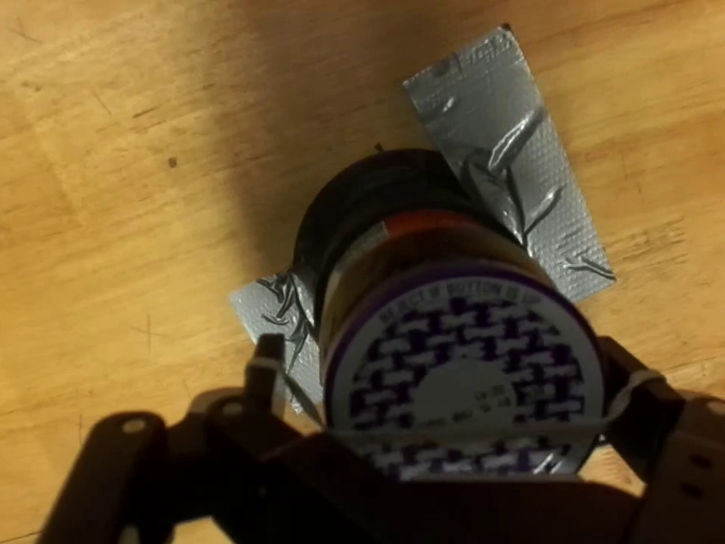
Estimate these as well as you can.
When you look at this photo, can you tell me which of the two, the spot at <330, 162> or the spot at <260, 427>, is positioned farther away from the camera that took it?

the spot at <330, 162>

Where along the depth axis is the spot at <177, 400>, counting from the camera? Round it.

0.28m

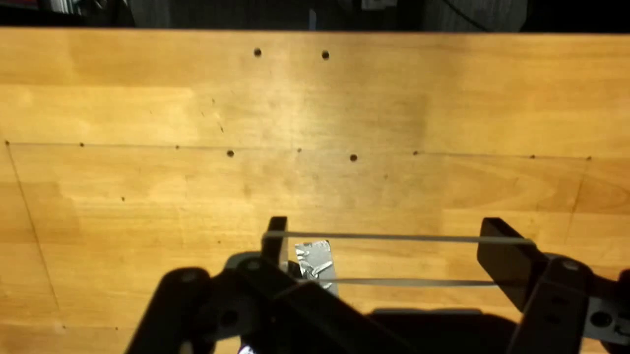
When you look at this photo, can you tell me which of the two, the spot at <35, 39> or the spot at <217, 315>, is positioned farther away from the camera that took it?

the spot at <35, 39>

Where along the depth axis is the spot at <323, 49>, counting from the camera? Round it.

0.41m

